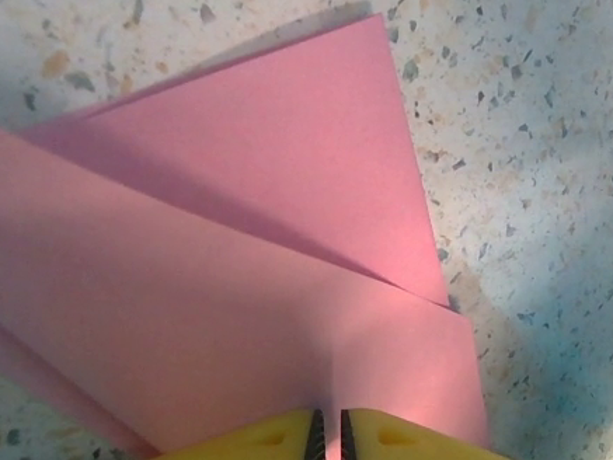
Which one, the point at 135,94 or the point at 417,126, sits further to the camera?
the point at 417,126

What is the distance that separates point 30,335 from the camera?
67 millimetres

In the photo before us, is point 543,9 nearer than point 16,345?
No

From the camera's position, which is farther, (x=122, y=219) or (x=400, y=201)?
(x=400, y=201)

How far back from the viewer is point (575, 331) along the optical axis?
5.41 inches

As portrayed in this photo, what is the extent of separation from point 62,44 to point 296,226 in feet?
0.132

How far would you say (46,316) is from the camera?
0.220 ft

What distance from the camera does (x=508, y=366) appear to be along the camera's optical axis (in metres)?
0.124

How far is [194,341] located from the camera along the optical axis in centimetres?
7.8

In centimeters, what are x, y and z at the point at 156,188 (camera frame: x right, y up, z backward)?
(-2.0, 0.5, -7.3)

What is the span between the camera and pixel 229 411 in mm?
82

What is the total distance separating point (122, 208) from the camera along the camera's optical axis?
7.0 cm

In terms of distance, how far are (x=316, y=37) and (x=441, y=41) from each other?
2.7cm

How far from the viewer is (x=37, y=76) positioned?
2.53 inches

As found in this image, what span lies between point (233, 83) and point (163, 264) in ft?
0.088

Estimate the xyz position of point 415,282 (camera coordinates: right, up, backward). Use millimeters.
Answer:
(20, -10, -101)

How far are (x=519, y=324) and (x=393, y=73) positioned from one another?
0.067m

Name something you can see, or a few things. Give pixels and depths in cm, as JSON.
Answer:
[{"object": "paper", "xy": [225, 278], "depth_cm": 7.9}]
